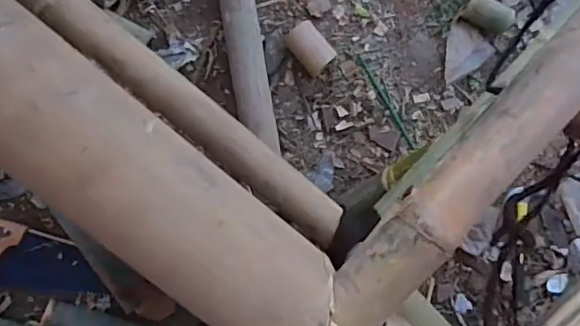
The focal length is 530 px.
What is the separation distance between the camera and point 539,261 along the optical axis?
1.222 metres

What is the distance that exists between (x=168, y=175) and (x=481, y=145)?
0.170 meters

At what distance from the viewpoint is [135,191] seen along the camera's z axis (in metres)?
0.264

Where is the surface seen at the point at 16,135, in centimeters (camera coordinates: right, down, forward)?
(-12.8, -1.4, 25.1)

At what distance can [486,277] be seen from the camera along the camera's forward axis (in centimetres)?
120.1

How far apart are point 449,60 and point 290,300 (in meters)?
0.956

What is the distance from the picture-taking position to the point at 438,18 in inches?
43.71

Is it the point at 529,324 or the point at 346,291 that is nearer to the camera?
the point at 346,291

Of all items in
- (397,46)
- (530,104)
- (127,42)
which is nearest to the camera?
(530,104)

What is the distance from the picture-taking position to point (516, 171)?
0.977ft

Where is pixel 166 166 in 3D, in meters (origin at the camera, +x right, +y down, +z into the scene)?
(-0.062, 0.001, 0.269)

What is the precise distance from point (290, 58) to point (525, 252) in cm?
70.5

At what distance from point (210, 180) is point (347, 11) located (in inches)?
35.54

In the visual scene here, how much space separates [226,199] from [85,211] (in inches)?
2.69

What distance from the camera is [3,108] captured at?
9.62 inches

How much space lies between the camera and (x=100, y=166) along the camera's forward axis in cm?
25.9

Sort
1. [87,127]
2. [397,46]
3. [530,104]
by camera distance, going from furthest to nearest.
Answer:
[397,46], [530,104], [87,127]

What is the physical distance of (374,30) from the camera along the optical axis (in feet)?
3.638

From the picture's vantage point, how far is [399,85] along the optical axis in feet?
3.715

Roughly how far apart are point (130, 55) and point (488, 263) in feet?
2.899

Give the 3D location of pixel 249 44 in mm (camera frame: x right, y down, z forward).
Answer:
(-77, -233, 1024)
